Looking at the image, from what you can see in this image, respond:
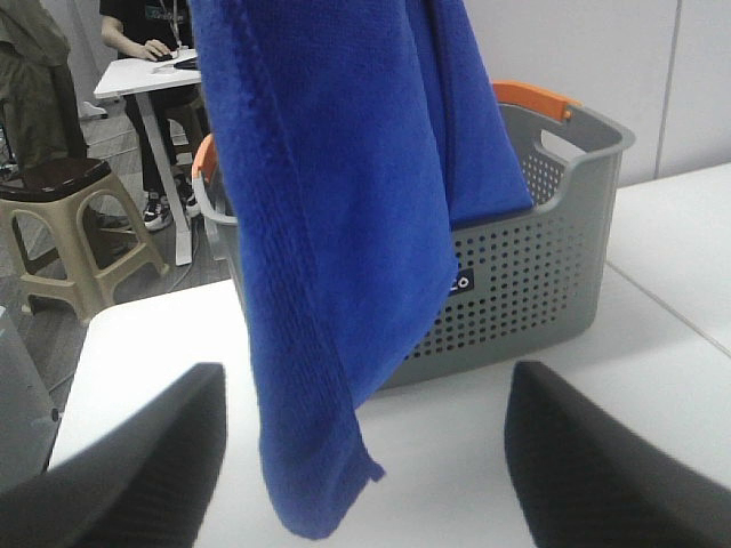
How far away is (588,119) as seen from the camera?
515 mm

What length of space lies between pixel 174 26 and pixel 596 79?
1876 mm

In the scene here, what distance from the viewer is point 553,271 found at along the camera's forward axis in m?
0.470

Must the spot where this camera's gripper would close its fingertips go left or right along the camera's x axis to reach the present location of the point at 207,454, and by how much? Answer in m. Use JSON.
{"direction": "left", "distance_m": 0.029}

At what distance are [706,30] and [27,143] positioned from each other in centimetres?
212.1

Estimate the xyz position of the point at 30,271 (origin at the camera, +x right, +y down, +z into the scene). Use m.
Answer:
(-1.246, 0.063, 2.144)

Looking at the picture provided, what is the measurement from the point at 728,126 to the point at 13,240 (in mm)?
2127

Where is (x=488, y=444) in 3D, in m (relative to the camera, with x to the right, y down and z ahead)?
(0.096, 0.149, 0.451)

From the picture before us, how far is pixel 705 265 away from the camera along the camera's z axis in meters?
0.612

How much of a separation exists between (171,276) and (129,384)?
1.603m

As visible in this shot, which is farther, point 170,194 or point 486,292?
point 170,194

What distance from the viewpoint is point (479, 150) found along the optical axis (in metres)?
0.348

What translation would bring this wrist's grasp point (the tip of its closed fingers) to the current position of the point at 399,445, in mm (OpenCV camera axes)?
(27, 122, 339)

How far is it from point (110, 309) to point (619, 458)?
695 mm

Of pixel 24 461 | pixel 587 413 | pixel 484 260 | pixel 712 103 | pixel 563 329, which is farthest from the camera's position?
pixel 24 461

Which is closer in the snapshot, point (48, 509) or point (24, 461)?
point (48, 509)

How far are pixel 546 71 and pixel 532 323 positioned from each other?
1.111 feet

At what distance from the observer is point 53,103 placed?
6.692 feet

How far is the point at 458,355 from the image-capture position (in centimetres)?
50.0

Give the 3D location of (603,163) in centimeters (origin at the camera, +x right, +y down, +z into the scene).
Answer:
(17.6, -6.7, 42.6)

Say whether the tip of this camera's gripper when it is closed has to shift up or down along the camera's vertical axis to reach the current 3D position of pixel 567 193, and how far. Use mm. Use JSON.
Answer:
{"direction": "up", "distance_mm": 77}

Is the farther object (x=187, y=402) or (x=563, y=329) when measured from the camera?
(x=563, y=329)

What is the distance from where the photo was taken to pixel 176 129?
2.293m

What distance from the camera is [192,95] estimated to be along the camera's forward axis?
6.935ft

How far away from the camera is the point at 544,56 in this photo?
2.208 ft

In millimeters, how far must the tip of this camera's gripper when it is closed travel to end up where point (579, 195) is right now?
359

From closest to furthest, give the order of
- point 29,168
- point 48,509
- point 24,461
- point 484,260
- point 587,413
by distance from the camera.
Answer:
point 48,509, point 587,413, point 484,260, point 24,461, point 29,168
